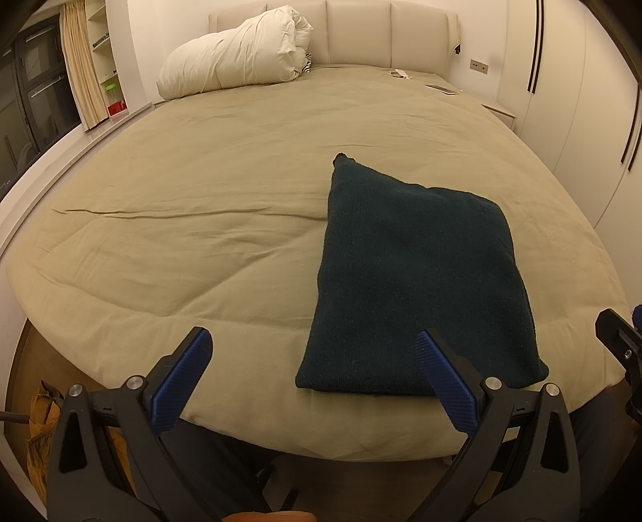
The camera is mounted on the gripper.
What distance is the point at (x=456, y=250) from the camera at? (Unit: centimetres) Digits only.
27.6
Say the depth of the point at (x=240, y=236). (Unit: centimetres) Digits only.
34.5
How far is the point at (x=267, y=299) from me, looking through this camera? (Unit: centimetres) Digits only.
27.7
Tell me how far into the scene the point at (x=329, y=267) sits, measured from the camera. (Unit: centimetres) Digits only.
28.2
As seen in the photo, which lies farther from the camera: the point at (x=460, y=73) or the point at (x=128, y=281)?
point at (x=460, y=73)
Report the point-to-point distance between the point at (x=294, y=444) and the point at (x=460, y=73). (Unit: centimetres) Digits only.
248.9
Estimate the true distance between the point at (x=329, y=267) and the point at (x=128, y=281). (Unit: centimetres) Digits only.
29.6
